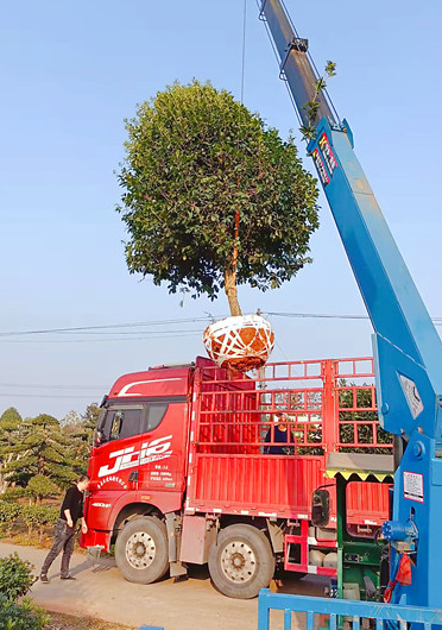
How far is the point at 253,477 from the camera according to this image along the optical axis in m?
6.33

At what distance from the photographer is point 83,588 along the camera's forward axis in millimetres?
6553

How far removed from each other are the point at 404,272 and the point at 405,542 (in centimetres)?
178

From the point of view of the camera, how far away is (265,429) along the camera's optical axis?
6.89 meters

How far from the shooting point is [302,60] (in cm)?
585

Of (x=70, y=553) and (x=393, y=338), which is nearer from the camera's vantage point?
(x=393, y=338)

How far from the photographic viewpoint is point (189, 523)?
6.63 meters

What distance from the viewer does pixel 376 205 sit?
13.6 feet

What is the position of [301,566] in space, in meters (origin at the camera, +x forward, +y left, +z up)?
(5.84, -0.91, -2.84)

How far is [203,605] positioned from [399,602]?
11.8 feet

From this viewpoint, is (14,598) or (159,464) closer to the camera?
(14,598)

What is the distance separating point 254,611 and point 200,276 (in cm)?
469

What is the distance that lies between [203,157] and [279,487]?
4.25 metres

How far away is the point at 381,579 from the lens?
3.69 metres

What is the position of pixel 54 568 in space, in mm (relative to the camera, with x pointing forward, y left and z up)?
(7675, 2473, -3758)

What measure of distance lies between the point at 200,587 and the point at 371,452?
2858 millimetres

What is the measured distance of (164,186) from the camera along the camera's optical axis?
6878 millimetres

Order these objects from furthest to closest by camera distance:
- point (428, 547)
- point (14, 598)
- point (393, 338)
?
point (14, 598), point (393, 338), point (428, 547)

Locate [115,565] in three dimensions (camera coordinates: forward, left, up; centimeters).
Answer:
(785, 159, -379)

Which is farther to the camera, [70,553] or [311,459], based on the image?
[70,553]

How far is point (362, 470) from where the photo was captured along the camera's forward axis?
384cm

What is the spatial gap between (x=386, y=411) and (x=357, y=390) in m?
2.27

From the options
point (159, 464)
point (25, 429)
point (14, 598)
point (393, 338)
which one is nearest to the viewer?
point (393, 338)
